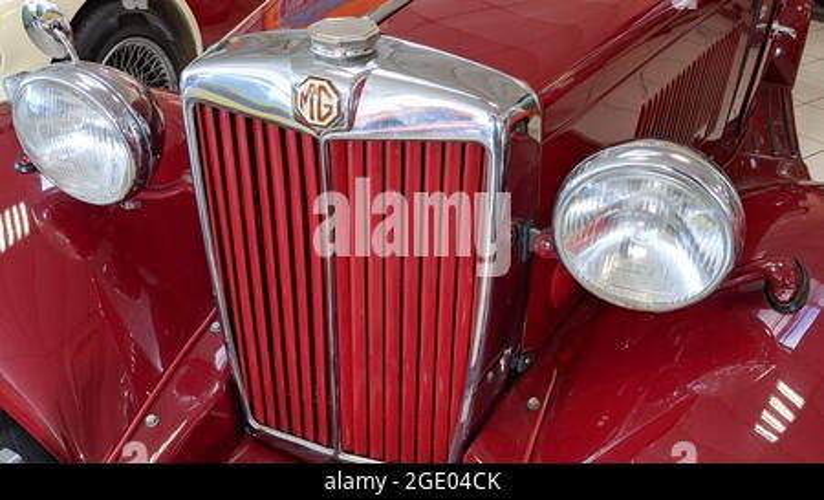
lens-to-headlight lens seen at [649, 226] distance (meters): 1.50
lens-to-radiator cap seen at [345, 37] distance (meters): 1.55
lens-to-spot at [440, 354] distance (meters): 1.71
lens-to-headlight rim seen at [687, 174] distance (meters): 1.47
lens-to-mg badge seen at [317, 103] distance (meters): 1.54
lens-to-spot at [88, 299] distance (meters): 1.84
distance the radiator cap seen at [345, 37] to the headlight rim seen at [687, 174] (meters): 0.41
